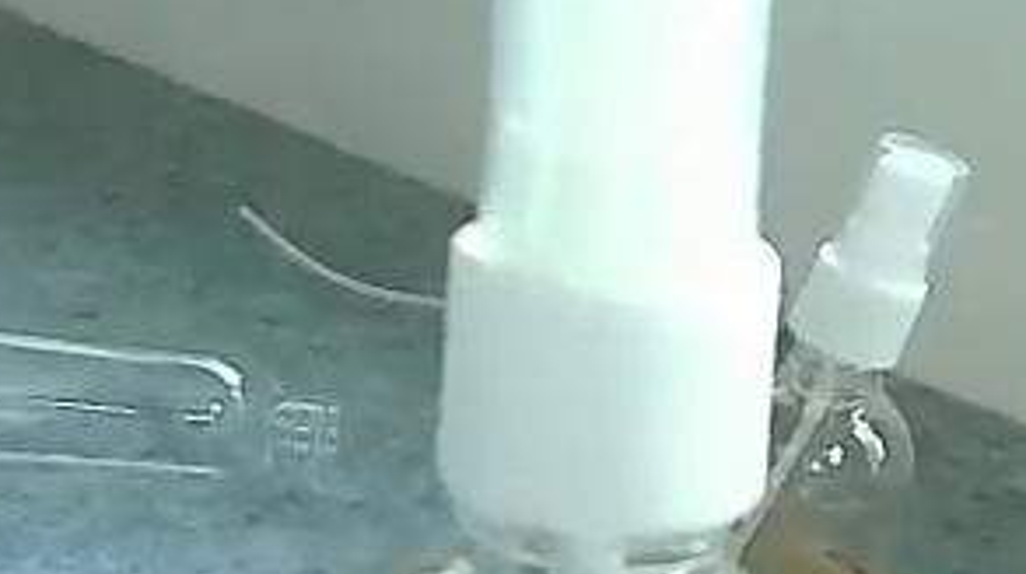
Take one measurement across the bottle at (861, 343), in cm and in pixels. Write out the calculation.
Actual span ≈ 8.6 cm
Opposite edges: (822, 548), (902, 135)
Span in the image = √((902 − 822)² + (548 − 135)²) = 421 px
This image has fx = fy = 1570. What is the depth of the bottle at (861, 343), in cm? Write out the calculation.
Distance from the camera = focal length × actual span / span in the image = 1570 × 8.6 / 421 = 32.1 cm
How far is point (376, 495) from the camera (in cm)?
42.2
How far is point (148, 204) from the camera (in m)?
0.540
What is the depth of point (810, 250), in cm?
52.6
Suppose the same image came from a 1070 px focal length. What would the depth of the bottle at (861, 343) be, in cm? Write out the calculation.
Distance from the camera = focal length × actual span / span in the image = 1070 × 8.6 / 421 = 21.9 cm
